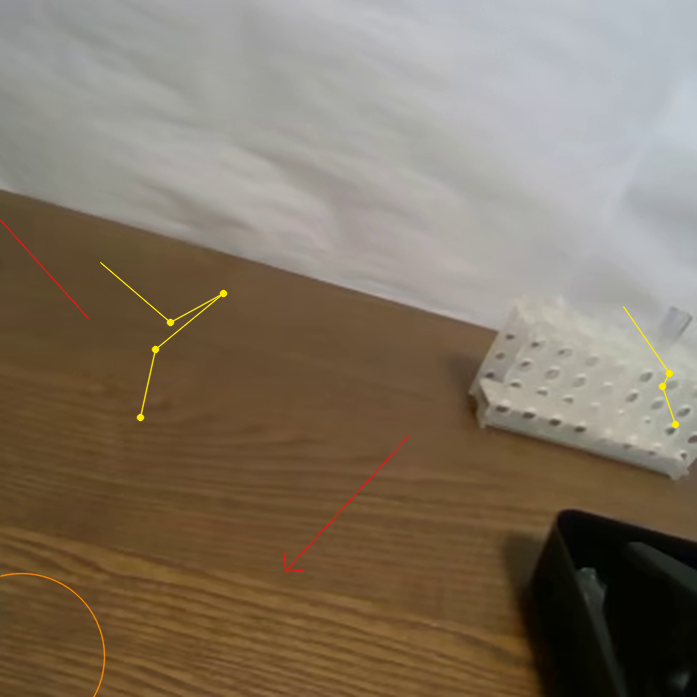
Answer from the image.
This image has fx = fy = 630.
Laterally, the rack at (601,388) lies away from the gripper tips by 20.9 centimetres to the right.
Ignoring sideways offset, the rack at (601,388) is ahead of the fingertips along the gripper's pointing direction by 35.5 centimetres.
